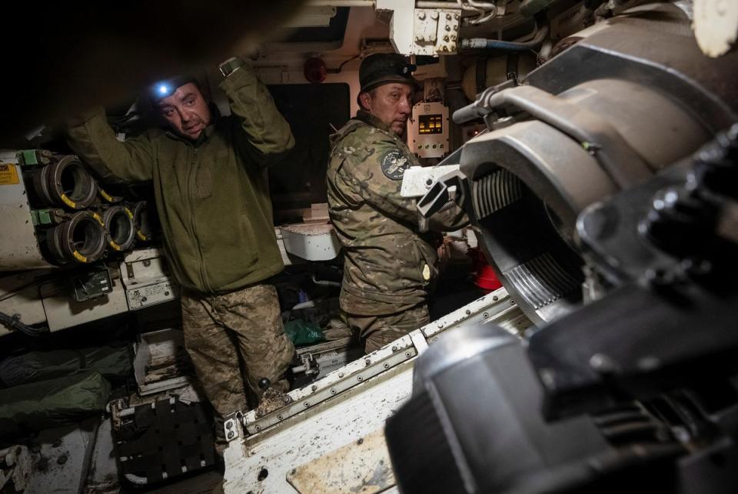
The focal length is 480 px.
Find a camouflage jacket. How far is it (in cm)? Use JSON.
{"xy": [379, 220], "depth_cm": 196.6}
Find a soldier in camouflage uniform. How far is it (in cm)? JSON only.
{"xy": [212, 221], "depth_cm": 198.2}
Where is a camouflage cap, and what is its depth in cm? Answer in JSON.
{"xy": [385, 71], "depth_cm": 210.8}
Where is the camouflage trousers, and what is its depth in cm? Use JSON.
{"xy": [237, 343], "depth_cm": 217.8}
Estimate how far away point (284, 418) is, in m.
1.410
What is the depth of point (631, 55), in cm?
90.7
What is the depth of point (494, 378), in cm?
77.7
